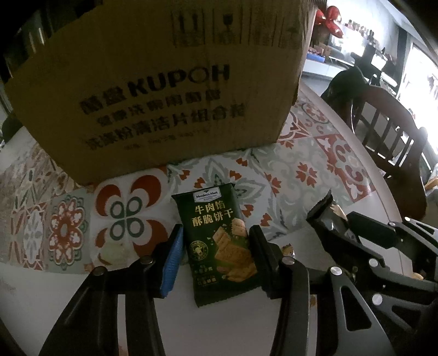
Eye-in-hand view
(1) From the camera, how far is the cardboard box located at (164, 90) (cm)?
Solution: 9.1 centimetres
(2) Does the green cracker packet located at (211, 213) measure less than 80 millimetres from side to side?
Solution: Yes
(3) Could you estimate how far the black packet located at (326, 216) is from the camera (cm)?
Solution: 11.1 centimetres
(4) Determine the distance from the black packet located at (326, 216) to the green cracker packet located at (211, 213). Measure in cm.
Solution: 9.0 centimetres
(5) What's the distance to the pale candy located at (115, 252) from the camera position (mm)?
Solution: 120 millimetres
